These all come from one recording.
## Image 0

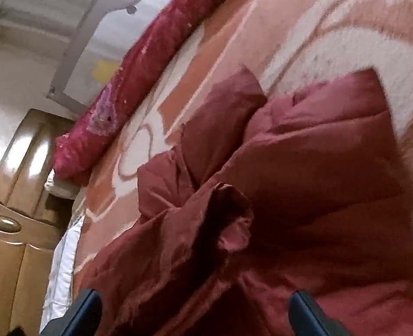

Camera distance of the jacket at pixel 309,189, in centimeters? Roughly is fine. I'd say 14 centimetres.
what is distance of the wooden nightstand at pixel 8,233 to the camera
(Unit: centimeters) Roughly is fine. 106 centimetres.
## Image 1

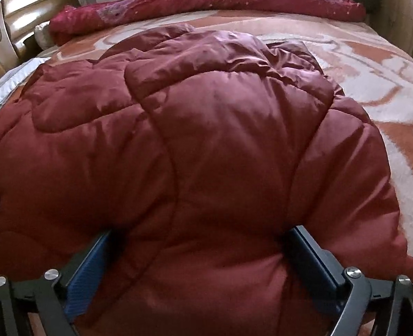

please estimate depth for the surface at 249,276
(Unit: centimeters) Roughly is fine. 9 centimetres from the camera.
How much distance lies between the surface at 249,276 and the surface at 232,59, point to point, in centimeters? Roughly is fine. 15 centimetres
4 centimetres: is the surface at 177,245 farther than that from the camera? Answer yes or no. Yes.
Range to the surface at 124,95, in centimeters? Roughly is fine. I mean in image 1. Roughly 12 centimetres.
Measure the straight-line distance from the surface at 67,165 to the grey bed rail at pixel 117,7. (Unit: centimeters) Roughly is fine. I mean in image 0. Just about 88 centimetres.
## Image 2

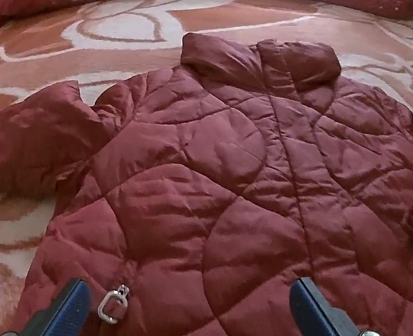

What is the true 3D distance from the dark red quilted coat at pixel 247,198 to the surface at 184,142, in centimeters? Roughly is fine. About 9 centimetres, straight-line.
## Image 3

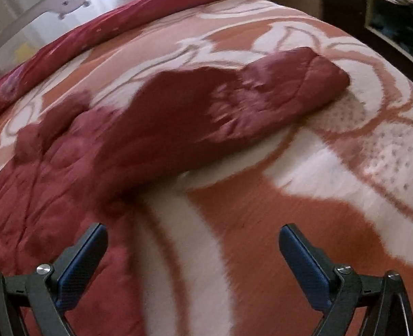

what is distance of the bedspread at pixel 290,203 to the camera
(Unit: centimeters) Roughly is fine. Somewhere near 21 centimetres.
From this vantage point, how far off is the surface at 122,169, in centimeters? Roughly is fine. Estimated at 23 centimetres.
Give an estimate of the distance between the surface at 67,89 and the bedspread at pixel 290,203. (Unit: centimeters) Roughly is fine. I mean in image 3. Approximately 70 centimetres.
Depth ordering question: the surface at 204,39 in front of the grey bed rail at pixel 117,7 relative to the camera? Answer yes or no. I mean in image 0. Yes.
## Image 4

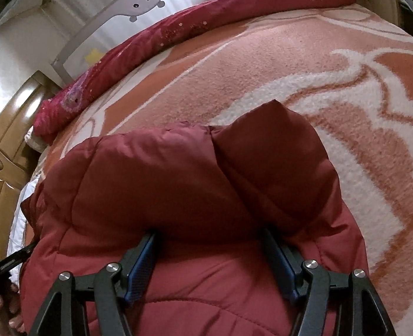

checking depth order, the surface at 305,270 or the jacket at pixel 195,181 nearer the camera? That would be the surface at 305,270.
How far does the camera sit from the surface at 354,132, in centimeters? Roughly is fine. Maybe 13 centimetres.
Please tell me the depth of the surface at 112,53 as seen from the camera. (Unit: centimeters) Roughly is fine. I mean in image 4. It's 62 centimetres away.
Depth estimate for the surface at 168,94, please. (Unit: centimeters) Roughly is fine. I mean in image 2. 34 centimetres, roughly.
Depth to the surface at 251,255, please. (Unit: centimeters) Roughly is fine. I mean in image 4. The surface at 251,255 sits about 11 centimetres away.
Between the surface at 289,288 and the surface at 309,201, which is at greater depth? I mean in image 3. The farther one is the surface at 309,201.
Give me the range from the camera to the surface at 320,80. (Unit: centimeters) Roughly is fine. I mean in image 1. About 16 centimetres from the camera.
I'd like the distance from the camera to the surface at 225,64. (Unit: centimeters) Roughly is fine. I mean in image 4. Approximately 28 centimetres.
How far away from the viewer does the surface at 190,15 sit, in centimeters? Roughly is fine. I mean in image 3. Estimated at 66 centimetres.
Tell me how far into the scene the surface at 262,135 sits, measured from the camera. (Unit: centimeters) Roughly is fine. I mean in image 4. The camera is 10 centimetres from the surface at 262,135.
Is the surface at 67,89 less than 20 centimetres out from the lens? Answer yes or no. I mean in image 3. No.
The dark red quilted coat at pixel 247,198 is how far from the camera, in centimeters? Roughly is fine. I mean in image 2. 24 centimetres.
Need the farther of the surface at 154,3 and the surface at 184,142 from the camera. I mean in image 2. The surface at 154,3, by depth.
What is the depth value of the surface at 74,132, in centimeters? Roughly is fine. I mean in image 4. Roughly 57 centimetres from the viewpoint.
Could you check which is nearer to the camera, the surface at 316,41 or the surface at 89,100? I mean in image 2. The surface at 89,100.
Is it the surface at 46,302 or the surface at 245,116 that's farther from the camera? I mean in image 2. My answer is the surface at 245,116.
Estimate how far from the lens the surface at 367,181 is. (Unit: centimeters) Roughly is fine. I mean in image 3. It's about 18 centimetres away.
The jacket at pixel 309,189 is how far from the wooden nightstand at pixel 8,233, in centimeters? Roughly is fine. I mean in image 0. 143 centimetres or so.
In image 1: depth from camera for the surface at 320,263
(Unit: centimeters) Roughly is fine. That's 7 centimetres.
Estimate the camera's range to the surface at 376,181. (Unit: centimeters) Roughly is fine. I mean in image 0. Close to 12 centimetres.
